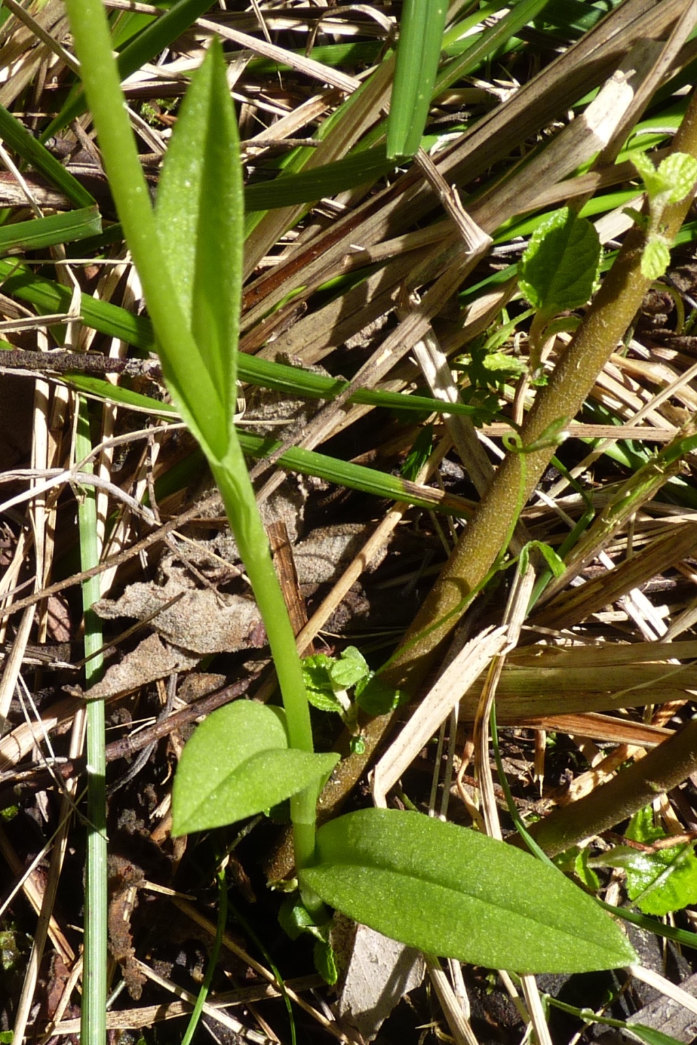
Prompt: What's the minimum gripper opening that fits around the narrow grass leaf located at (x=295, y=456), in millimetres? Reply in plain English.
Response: About 4 mm, judging by the image.

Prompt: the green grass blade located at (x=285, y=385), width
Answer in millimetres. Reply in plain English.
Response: About 4 mm across.

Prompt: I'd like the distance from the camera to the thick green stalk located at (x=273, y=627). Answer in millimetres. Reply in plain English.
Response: Roughly 154 mm from the viewpoint.

